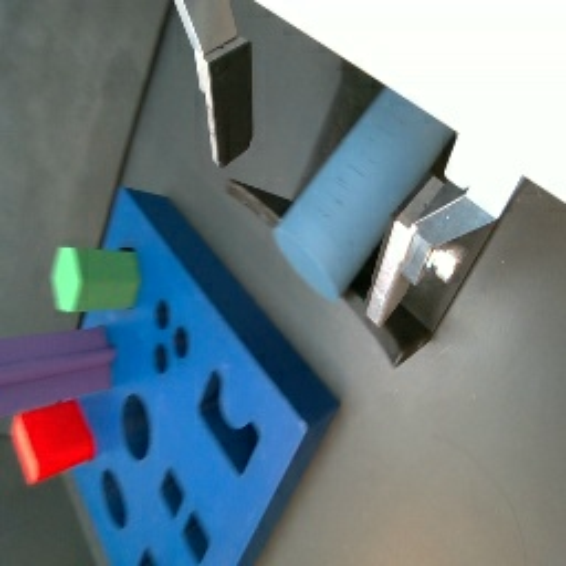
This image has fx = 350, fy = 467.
Estimate how far from the lens the spot at pixel (432, 102) is. Measure in cm.
7.1
Say how far the spot at pixel (432, 102) is from the spot at pixel (164, 153). Measure in cm.
32.2
Who's farther from the camera here, the spot at pixel (164, 153) or the spot at pixel (133, 319)?
spot at pixel (164, 153)
Distance between the spot at pixel (133, 319) and the spot at pixel (323, 304) please
Measure in cm.
16.5
